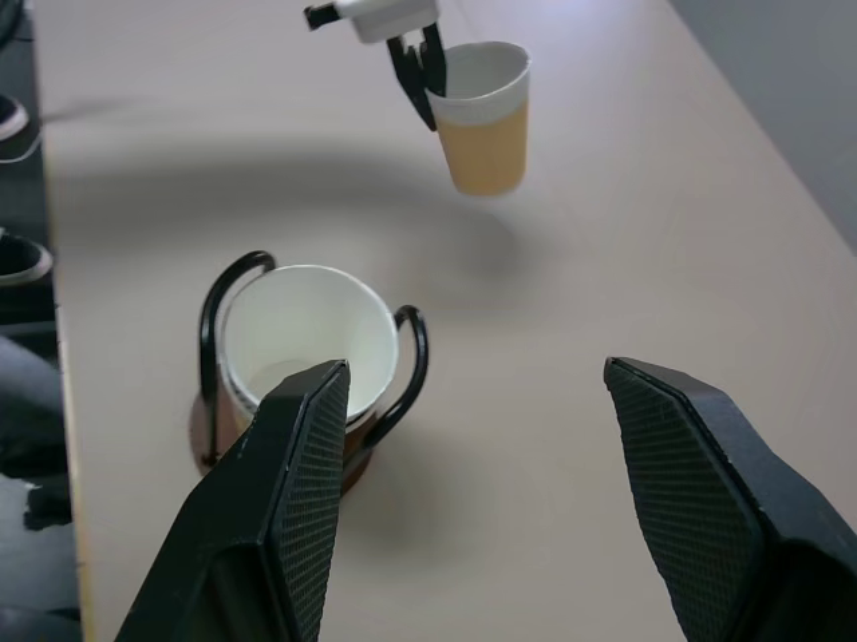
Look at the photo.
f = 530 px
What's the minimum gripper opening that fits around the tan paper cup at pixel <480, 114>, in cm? about 6.4 centimeters
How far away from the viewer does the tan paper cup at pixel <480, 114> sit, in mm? about 331 millimeters
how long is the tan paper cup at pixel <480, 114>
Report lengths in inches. about 4.1 inches
